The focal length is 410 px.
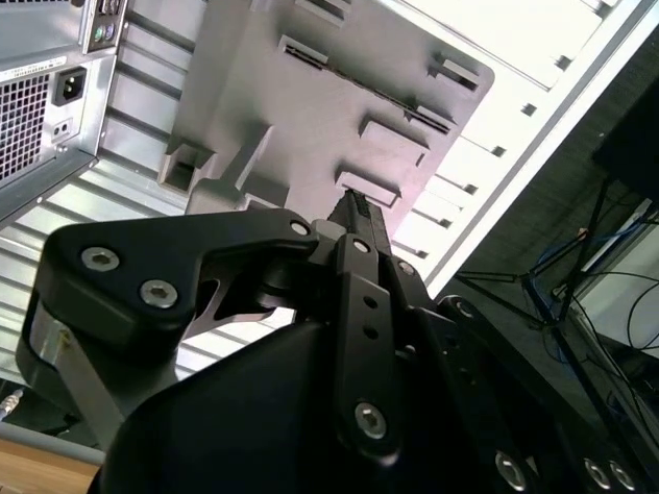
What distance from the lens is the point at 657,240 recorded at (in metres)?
1.167

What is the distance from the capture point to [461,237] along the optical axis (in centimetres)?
40.0

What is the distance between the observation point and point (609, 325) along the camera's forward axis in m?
1.348

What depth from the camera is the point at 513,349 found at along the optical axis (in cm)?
11.0

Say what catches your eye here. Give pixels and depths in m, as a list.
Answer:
- holder plate (265, 92): 0.327 m

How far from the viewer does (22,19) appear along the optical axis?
0.203m

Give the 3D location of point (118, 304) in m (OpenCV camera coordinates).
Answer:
(-0.035, 0.010, 0.068)

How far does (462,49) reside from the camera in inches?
12.11

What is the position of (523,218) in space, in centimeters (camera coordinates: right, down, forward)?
(61.5, -9.1, 130.1)

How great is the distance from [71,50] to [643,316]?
1627 millimetres

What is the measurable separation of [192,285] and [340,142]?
0.935ft

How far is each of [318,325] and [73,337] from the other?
0.046 metres

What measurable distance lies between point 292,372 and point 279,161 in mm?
300

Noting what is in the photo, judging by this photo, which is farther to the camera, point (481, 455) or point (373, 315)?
point (373, 315)

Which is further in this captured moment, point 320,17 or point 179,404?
point 320,17

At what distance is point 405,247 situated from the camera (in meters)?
0.410

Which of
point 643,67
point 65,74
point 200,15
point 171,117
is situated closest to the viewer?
point 65,74

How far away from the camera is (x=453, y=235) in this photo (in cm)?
39.9
